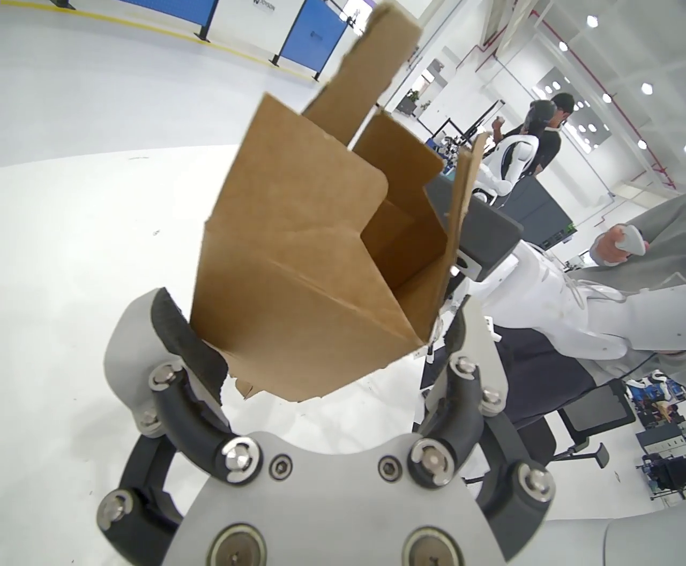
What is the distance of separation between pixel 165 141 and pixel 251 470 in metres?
1.836

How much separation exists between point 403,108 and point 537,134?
5405 mm

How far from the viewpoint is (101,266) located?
257 millimetres

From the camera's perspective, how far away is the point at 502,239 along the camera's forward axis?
0.133m

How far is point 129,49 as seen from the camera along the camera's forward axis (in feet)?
5.449

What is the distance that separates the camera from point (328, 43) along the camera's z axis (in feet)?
12.407

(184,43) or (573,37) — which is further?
(573,37)

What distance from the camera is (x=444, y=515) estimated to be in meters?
0.050

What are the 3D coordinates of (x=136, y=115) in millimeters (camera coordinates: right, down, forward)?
(-1103, -970, 1347)

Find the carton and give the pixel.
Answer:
[299, 253]

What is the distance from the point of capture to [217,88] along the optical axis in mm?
2100

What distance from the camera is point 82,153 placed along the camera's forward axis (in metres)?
1.027

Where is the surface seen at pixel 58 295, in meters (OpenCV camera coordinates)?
(-0.253, 0.006, 0.220)

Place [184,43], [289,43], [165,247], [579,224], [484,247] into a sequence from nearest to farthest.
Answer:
[484,247]
[165,247]
[184,43]
[289,43]
[579,224]

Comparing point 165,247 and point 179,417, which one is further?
point 165,247

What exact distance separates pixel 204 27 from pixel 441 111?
527.6cm

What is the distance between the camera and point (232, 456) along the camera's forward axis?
5.7 centimetres

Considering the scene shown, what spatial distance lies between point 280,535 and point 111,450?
22.9 centimetres
